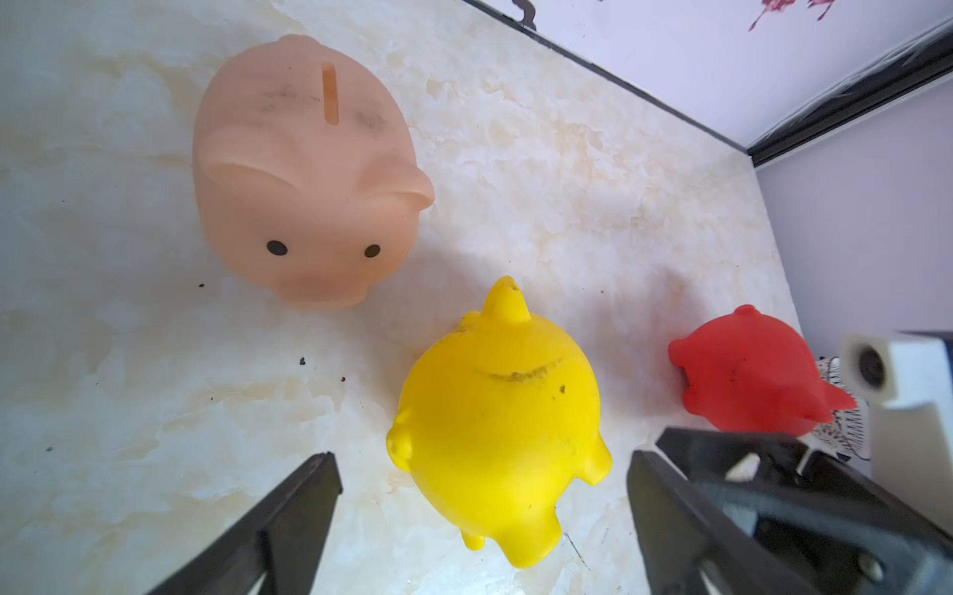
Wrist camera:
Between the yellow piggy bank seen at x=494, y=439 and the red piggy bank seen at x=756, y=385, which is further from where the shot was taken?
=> The red piggy bank
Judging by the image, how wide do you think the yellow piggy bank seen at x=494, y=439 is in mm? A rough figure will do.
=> 96 mm
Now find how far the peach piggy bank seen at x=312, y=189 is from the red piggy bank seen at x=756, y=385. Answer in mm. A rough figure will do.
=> 362 mm
